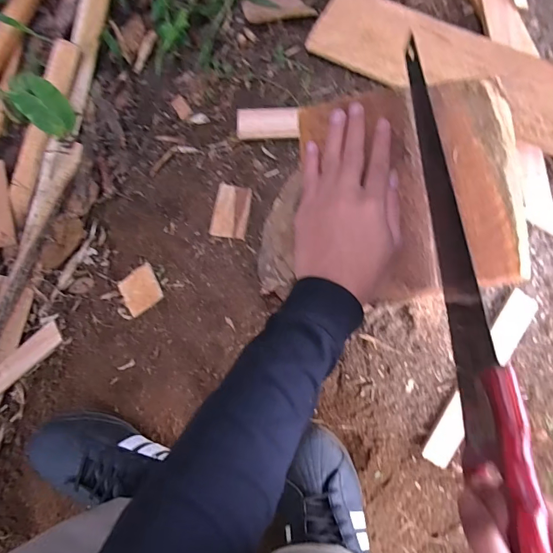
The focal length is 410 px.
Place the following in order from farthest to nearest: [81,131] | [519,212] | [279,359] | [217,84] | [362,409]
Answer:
[81,131], [217,84], [362,409], [519,212], [279,359]

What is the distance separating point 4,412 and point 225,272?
0.45 metres

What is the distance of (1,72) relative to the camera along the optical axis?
74.9 cm

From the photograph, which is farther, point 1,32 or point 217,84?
point 1,32

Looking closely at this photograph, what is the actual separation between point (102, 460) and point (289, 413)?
1.005 ft

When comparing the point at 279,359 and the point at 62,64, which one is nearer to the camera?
the point at 279,359

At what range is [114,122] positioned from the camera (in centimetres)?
66.0

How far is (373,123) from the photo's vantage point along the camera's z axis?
369 mm

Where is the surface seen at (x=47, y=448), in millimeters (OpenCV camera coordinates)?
(-265, 198, 468)

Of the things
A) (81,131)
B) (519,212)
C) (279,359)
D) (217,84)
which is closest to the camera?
(279,359)

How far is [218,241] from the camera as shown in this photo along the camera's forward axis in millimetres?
546

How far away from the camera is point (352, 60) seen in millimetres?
539

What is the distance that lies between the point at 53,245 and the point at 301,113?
493 millimetres

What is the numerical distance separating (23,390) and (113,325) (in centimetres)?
19.5

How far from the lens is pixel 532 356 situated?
563mm

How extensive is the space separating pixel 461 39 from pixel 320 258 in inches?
16.00

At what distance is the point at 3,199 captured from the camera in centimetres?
69.7

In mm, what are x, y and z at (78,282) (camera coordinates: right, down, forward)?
(-318, 10, 648)

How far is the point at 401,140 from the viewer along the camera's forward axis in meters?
0.37

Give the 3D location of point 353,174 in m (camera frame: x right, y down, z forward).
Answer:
(0.066, -0.088, 0.350)

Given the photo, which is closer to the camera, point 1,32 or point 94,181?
point 94,181

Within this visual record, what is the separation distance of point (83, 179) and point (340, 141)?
0.46m

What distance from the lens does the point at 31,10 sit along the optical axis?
77.2 cm
